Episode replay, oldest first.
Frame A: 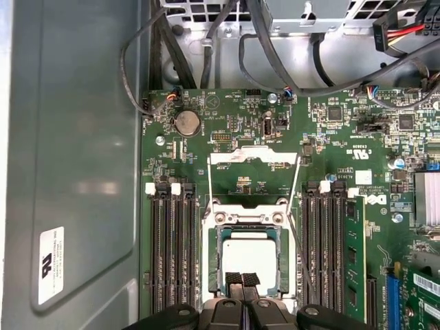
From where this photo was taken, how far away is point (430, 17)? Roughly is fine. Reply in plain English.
The depth is 141 millimetres.
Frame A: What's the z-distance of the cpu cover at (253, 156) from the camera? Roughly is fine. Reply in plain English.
The camera is 226 millimetres from the cpu cover at (253, 156).
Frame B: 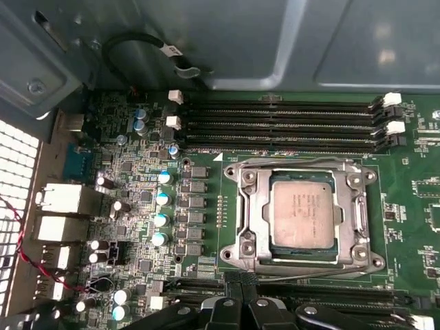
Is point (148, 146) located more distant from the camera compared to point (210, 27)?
yes
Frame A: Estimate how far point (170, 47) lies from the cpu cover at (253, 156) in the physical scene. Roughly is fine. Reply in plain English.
About 123 millimetres apart.
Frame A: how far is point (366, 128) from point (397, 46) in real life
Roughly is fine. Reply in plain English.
About 87 millimetres apart.
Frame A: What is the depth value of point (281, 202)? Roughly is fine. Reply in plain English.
Close to 224 millimetres.
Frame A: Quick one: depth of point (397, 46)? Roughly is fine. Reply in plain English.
That's 236 millimetres.
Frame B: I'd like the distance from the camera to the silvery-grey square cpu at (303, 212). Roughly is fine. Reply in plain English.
It's 172 millimetres away.
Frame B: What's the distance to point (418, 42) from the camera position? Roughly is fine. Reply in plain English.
It's about 151 millimetres away.
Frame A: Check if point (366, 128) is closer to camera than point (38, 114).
no
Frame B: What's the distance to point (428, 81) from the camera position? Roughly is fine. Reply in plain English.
About 185 millimetres from the camera.
